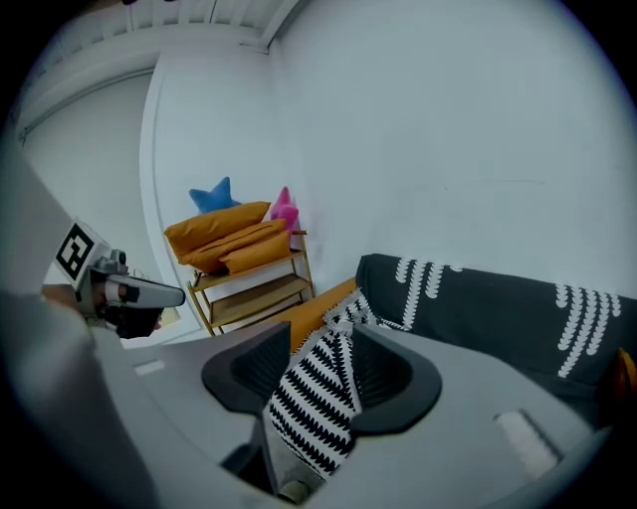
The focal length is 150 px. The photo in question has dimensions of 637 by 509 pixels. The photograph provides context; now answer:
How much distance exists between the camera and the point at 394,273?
0.595 metres

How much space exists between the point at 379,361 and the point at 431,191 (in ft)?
1.971

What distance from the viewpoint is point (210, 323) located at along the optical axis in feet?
2.082

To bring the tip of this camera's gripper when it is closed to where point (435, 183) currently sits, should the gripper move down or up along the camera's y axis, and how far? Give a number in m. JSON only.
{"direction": "up", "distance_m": 0.305}

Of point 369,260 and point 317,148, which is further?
point 317,148

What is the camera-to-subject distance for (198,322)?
83.1cm

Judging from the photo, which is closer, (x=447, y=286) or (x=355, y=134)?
(x=447, y=286)

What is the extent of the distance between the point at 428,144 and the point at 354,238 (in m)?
0.549

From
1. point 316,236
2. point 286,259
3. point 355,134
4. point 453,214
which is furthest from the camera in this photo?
point 316,236

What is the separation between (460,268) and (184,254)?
3.721ft

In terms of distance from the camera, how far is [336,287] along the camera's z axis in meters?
0.705

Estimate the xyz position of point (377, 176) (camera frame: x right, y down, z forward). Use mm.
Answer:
(243, -348, 604)

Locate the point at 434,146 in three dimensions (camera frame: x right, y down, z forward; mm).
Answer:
(393, -381, 387)

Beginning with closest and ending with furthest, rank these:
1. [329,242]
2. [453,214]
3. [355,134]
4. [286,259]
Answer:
[453,214], [355,134], [286,259], [329,242]

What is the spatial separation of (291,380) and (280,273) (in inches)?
32.18

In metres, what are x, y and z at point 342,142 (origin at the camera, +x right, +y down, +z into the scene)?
(0.104, -0.596, 0.687)

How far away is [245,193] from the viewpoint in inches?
35.22

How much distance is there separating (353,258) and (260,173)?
85.7 centimetres

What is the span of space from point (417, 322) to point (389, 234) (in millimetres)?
392

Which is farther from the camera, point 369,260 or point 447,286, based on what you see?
point 369,260

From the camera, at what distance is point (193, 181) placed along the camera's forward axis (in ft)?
2.304

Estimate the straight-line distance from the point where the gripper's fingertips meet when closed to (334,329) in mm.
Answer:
495

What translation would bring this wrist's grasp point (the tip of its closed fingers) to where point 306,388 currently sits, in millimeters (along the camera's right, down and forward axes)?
(-48, 377, 274)

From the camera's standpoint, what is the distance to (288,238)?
79.7 centimetres

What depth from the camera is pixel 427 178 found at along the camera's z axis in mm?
447

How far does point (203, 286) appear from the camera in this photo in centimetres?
58.7

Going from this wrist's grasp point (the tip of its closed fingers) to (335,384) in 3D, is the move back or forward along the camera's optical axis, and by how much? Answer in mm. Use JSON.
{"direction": "forward", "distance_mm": 274}
